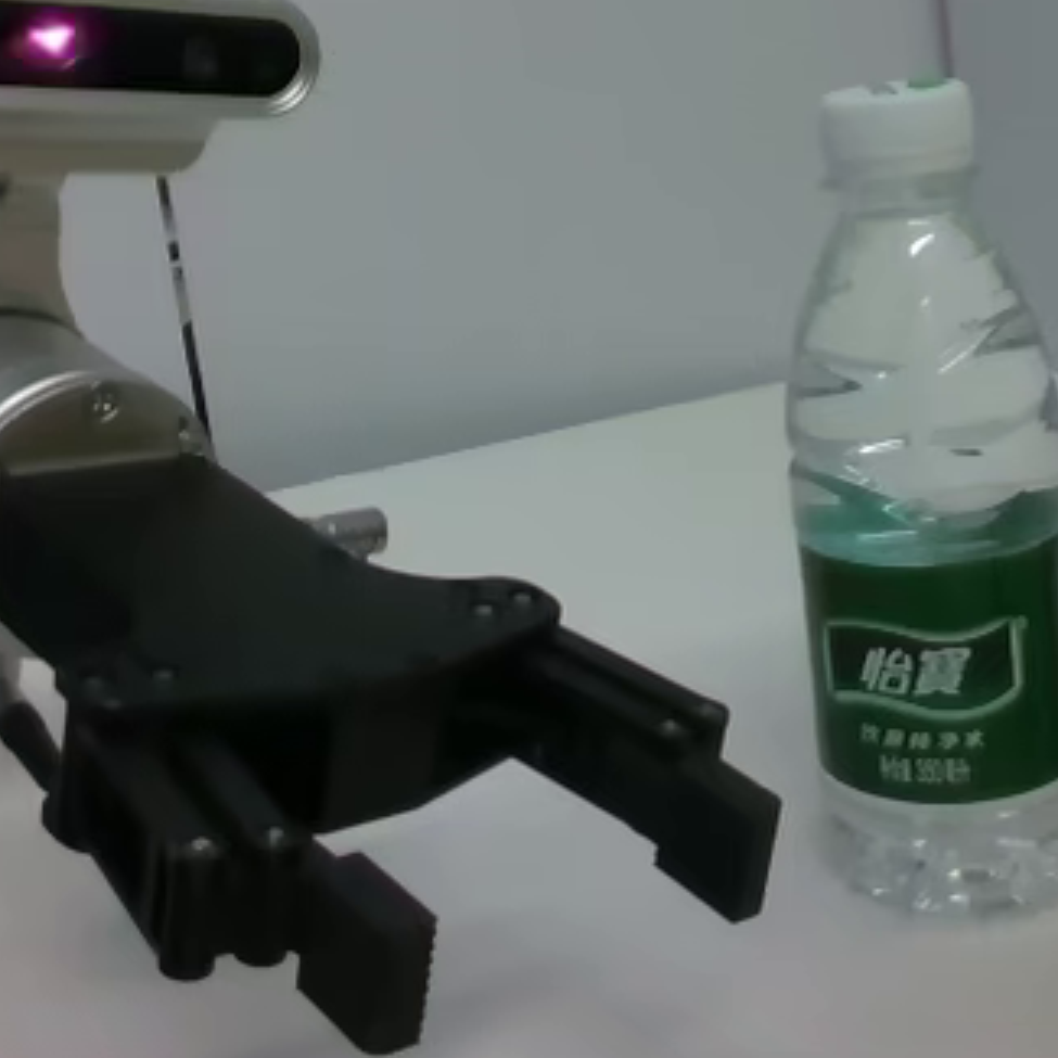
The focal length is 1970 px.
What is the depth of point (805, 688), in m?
0.558
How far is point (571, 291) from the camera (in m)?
0.888
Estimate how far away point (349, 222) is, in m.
0.854
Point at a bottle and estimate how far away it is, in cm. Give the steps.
Position in the image: (926, 398)
Edges: (901, 86), (960, 917)
Size in pixels = √((960 − 901)² + (917 − 86)²) = 833 px
Actual size ≈ 17.9 cm
Distance = focal length × actual size / size in pixels = 1970 × 17.9 / 833 = 42.3 cm
